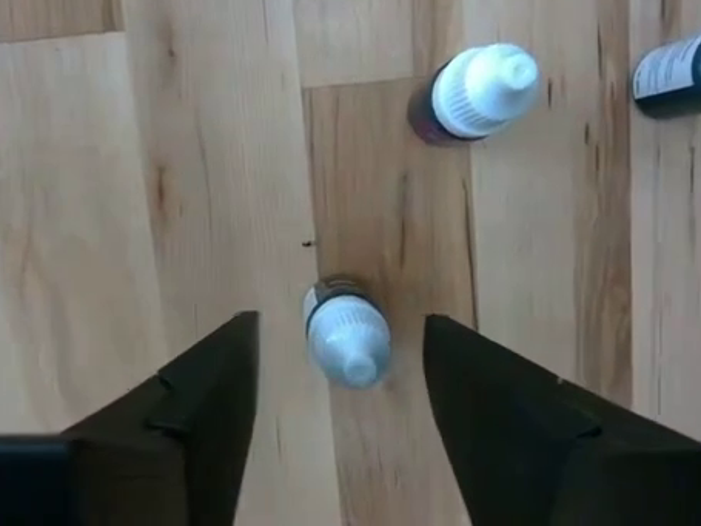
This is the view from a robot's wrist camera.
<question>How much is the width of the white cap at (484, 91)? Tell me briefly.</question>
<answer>2 centimetres wide.</answer>
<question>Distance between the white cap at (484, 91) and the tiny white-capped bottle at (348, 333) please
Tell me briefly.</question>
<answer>Around 5 centimetres.</answer>
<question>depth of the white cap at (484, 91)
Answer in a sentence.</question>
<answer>The white cap at (484, 91) sits about 9 centimetres away.</answer>
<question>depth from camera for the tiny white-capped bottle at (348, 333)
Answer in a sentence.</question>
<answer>It's roughly 10 centimetres from the lens.</answer>
